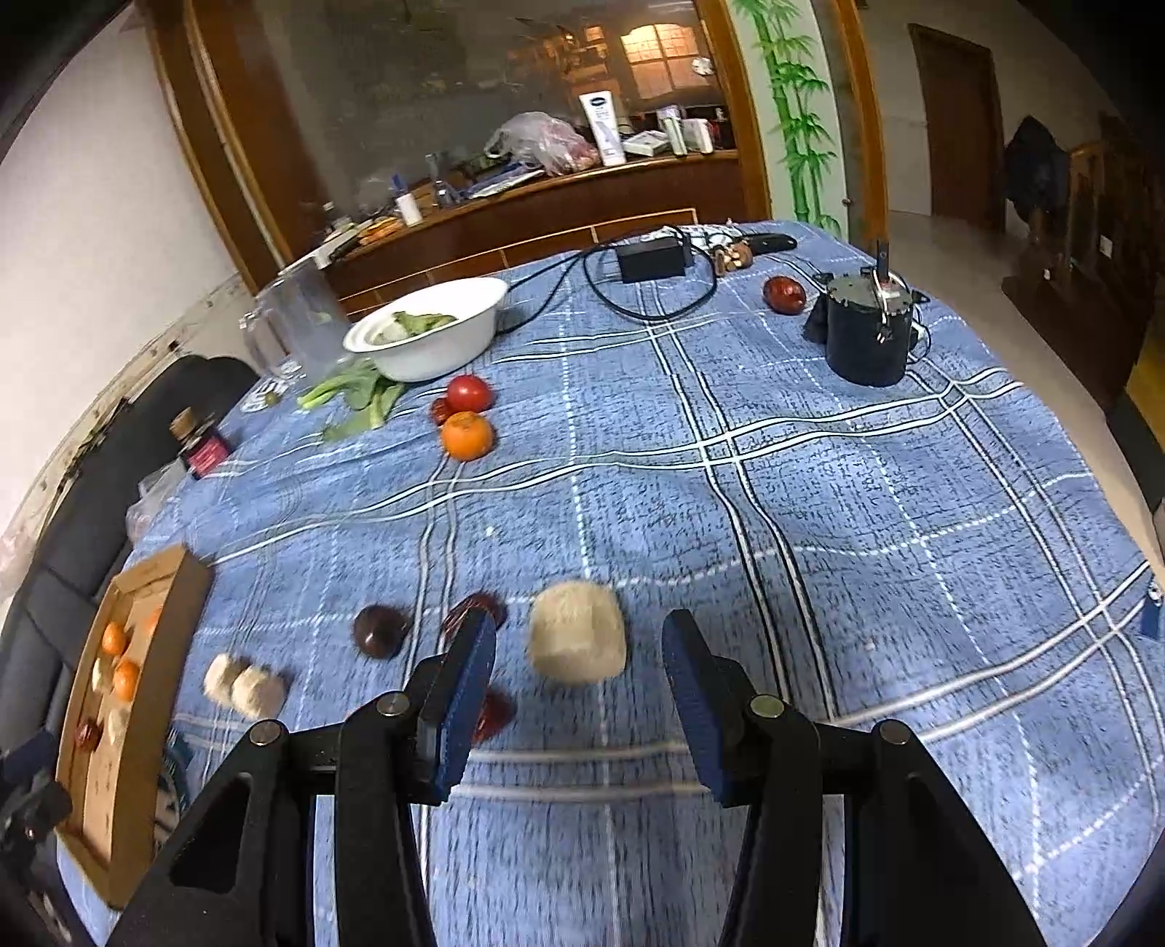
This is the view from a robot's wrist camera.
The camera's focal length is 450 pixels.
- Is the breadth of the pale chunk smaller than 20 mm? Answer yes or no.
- no
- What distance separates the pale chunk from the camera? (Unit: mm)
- ~145 mm
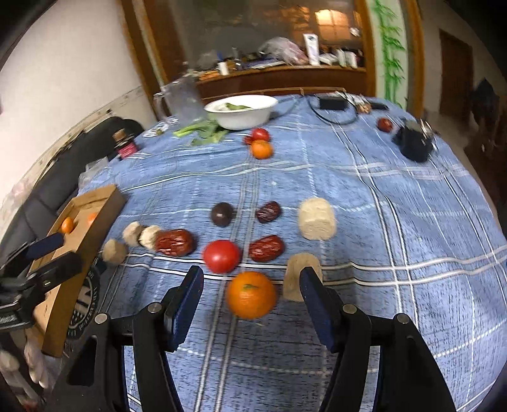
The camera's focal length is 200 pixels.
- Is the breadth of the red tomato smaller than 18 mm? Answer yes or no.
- no
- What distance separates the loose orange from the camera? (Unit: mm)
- ~125 mm
